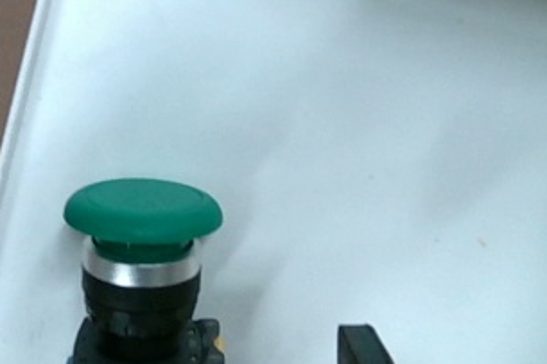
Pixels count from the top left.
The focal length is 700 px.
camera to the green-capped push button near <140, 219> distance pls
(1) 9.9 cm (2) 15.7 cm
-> 2
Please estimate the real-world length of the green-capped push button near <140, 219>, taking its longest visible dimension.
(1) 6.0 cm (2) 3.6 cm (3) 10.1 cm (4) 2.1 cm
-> 2
